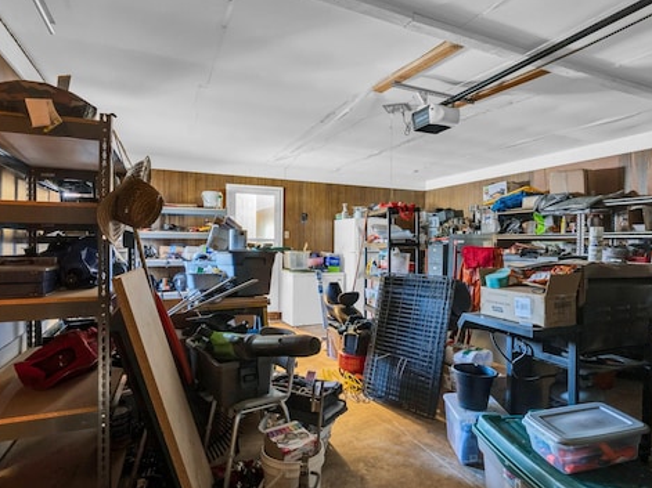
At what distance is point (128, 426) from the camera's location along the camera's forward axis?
85.6 inches

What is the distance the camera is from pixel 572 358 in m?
1.83

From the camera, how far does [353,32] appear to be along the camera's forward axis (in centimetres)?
224

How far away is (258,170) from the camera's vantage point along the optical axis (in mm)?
6087

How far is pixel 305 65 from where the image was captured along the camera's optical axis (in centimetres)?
267

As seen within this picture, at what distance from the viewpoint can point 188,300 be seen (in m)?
2.52

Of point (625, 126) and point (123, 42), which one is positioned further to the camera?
point (625, 126)

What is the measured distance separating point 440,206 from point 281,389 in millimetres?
5753

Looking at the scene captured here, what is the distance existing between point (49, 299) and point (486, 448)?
6.28 feet

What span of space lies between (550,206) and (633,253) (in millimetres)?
941

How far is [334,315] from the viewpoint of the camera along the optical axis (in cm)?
387

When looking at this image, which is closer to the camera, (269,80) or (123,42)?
(123,42)

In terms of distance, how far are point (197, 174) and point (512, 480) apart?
17.7 feet

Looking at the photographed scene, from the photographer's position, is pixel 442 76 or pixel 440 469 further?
pixel 442 76

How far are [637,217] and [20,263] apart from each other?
16.4 ft

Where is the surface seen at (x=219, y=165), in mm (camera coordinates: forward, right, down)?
(5797, -1589, -1182)

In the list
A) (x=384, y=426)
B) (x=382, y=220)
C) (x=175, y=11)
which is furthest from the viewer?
(x=382, y=220)

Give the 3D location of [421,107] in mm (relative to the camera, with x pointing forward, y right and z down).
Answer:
(3348, 837, -1198)

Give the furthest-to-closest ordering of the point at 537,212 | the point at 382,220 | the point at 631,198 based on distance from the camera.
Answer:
the point at 382,220 > the point at 537,212 > the point at 631,198

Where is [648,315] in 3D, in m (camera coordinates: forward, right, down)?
(2.10, 1.79, 0.40)

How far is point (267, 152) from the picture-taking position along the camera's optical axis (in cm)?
525

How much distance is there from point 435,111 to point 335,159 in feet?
8.85

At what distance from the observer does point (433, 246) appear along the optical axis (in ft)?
17.8
